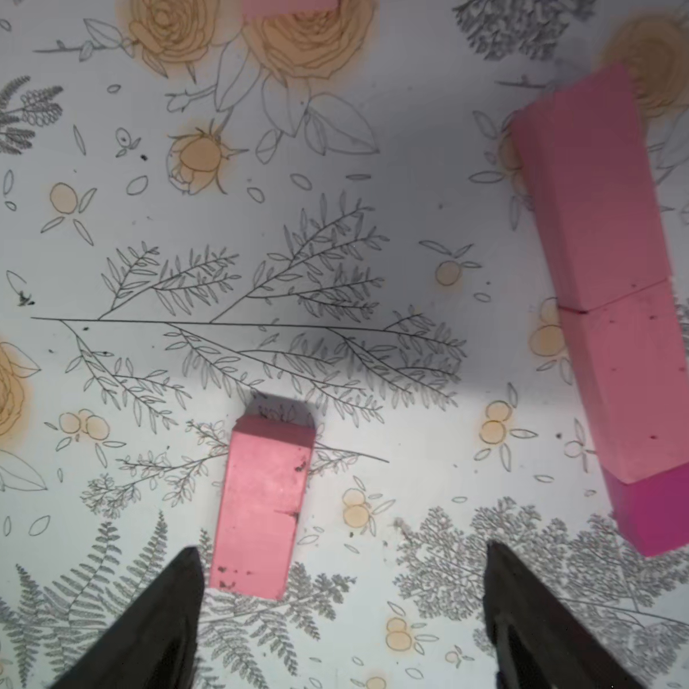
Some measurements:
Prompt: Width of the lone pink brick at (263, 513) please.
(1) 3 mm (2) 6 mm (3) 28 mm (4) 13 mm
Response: 3

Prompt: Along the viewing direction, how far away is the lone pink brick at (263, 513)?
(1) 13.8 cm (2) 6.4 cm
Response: 1

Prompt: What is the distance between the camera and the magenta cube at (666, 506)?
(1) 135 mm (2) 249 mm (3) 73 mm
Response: 1

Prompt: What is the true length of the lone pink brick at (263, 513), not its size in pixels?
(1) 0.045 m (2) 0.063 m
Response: 2

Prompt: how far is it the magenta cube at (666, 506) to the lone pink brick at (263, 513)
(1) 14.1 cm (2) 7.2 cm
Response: 1

